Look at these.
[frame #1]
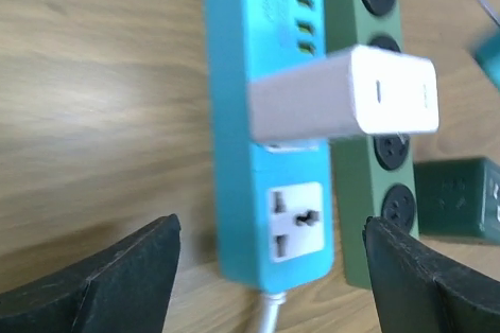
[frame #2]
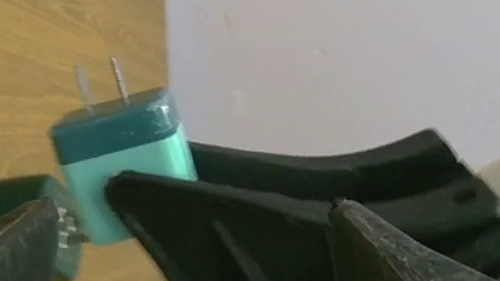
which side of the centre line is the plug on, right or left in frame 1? Right.
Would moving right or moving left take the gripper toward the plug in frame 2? Left.
